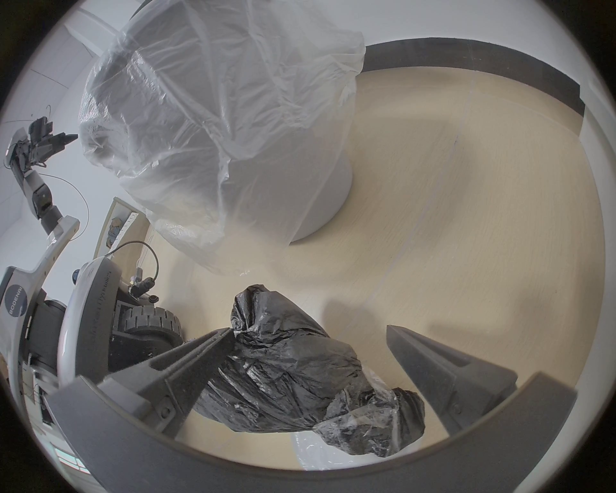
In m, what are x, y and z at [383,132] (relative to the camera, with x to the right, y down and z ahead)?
(0.125, -0.189, 0.229)

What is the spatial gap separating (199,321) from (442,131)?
0.510m

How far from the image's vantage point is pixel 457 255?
0.394 ft

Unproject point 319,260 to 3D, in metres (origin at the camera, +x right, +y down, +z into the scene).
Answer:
(0.012, 0.016, 0.197)

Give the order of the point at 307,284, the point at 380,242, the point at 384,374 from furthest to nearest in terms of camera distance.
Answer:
1. the point at 307,284
2. the point at 380,242
3. the point at 384,374

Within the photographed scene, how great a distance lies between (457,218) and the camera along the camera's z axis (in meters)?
0.131

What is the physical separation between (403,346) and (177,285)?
519 mm

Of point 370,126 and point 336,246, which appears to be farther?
point 370,126

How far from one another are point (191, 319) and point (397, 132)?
0.507 m

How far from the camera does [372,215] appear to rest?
0.184 meters

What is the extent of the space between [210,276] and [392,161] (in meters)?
0.365

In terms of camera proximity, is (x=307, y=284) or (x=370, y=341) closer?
(x=370, y=341)

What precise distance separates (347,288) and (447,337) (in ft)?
0.332

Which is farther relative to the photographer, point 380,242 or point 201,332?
point 201,332

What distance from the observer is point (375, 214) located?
0.598 feet

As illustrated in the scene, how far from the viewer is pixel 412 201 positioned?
0.164 m

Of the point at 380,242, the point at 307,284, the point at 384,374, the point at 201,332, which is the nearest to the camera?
the point at 384,374

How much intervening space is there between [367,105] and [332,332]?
43.1cm

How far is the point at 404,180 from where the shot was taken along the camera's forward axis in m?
0.179

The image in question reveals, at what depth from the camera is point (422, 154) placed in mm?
178

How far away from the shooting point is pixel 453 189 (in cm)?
14.2

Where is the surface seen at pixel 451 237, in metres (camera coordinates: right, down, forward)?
(0.135, -0.009, 0.128)

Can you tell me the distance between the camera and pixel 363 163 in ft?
0.738
